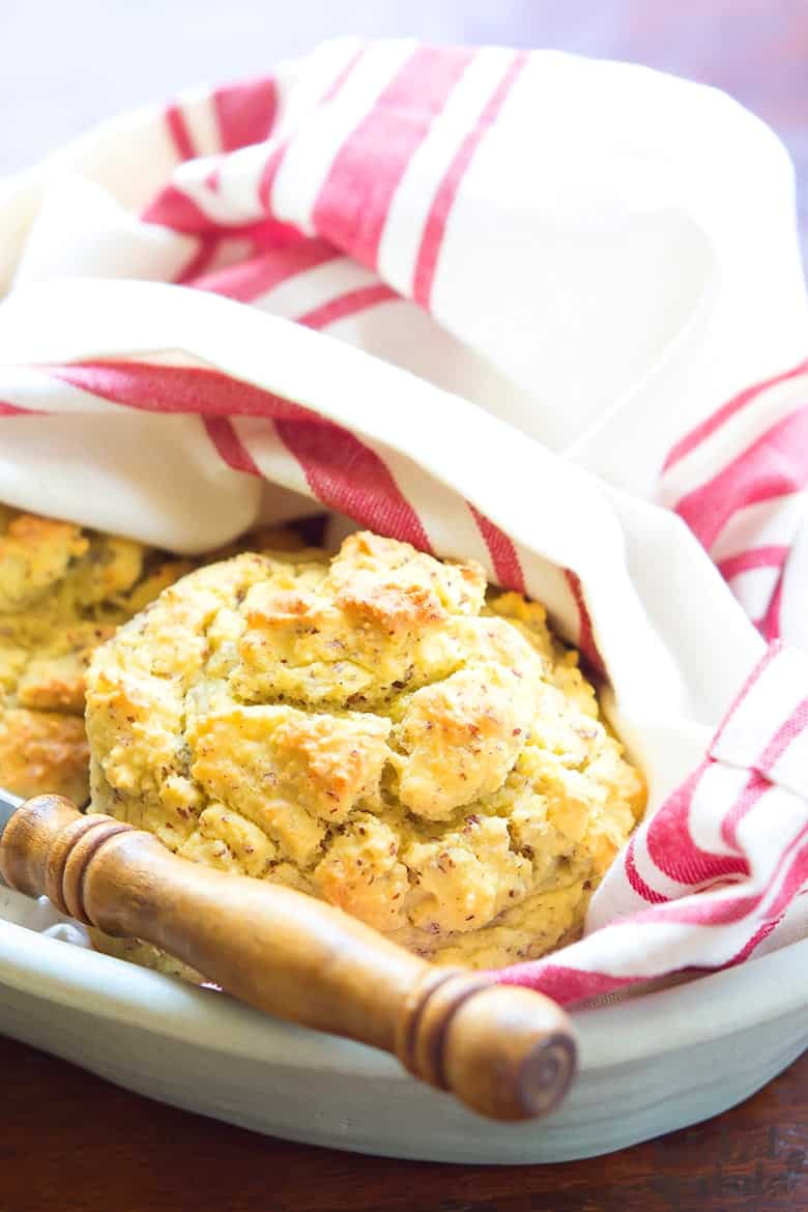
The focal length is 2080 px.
In this photo, of the spot at pixel <749, 145> and the spot at pixel <239, 1030>, the one closer to the camera is the spot at pixel <239, 1030>.
Measured point to point, the spot at pixel <239, 1030> and the cracked biscuit crust at <369, 747> are 5 centimetres apart.
Along the camera's viewing axis, the cracked biscuit crust at <369, 747> is 33 centimetres out.
Between the spot at pixel <345, 700> and the spot at pixel <749, 145>, the distance is 14 centimetres.
The range from the camera to the spot at pixel <345, 700> is 34 centimetres.
The spot at pixel <464, 802> appears at a camera distance of 33 centimetres.
